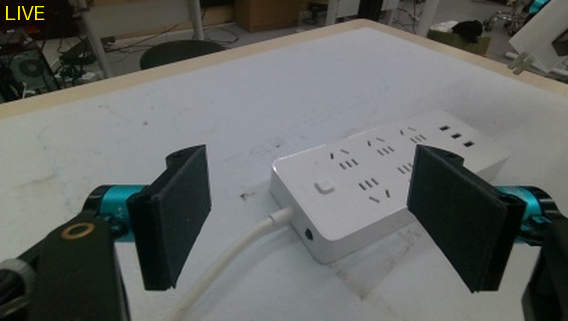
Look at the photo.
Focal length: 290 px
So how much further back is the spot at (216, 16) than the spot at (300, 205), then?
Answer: 2446 mm
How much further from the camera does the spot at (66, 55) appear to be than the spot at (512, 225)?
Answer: 1755 mm
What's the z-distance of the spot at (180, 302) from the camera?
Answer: 177 mm
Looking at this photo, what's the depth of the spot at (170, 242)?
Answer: 75 mm
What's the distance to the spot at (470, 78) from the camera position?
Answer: 464 mm
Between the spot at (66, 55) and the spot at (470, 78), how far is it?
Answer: 2224 mm
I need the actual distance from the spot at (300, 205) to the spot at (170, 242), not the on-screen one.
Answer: 138 mm
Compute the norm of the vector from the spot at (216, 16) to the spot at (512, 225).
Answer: 2988 mm
